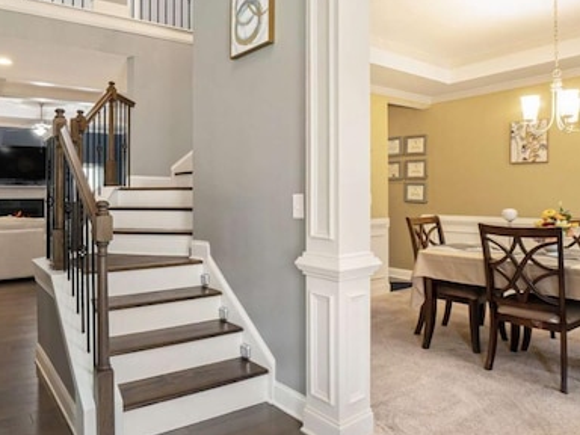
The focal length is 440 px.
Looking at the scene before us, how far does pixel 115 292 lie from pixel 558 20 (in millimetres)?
4694

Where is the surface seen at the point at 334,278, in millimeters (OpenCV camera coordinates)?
(198, 288, 2188)

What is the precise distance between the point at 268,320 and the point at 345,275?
68 cm

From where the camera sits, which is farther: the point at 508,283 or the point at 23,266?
the point at 23,266

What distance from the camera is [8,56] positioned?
434 centimetres

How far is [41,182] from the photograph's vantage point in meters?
10.4

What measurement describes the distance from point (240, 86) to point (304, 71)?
57 centimetres

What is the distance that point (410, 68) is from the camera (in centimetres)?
524

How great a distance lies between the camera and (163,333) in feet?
8.46

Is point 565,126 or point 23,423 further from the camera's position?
point 565,126

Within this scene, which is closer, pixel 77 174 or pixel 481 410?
pixel 77 174

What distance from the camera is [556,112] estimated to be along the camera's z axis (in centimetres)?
398

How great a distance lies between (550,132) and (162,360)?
5220mm

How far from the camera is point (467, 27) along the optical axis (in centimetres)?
461

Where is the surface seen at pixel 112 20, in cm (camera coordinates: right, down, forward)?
(-199, -221, 453)

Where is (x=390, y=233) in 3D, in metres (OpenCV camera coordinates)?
(1.49, 0.22, 7.08)

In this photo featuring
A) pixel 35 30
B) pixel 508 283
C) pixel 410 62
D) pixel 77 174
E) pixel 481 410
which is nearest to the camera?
pixel 77 174

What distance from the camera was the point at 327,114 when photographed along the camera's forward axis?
221 cm

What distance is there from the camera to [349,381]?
2269mm

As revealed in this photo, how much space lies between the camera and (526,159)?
5766 millimetres

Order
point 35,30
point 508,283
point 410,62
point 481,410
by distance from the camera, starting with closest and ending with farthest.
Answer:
point 481,410 → point 508,283 → point 35,30 → point 410,62

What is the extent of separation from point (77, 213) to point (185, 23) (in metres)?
4.32

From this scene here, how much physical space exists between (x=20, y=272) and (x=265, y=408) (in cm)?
487
